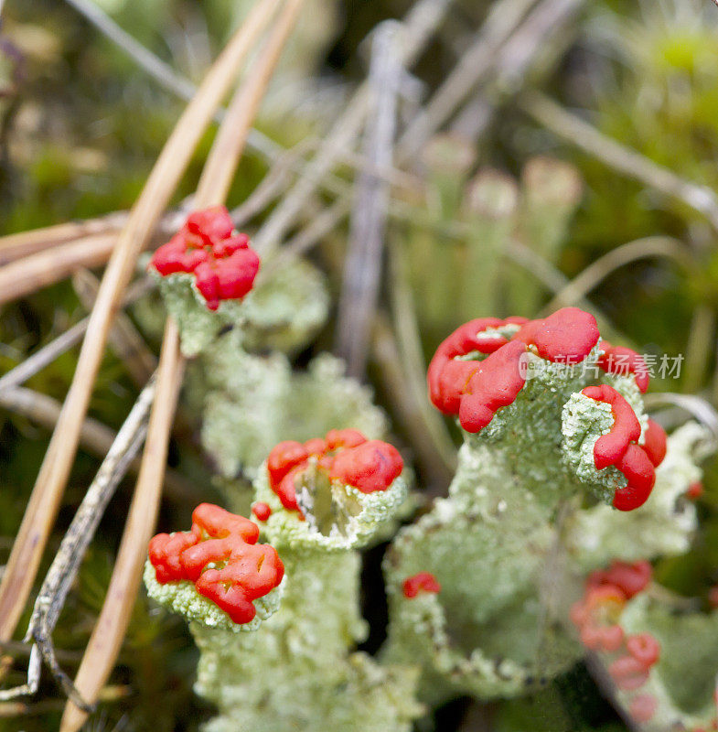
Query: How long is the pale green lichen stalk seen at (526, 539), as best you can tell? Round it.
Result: ~2 cm
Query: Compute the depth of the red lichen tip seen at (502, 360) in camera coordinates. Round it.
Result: ~5 cm
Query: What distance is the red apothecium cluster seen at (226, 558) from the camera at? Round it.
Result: ~5 cm
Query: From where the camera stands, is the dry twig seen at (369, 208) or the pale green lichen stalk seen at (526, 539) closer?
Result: the pale green lichen stalk
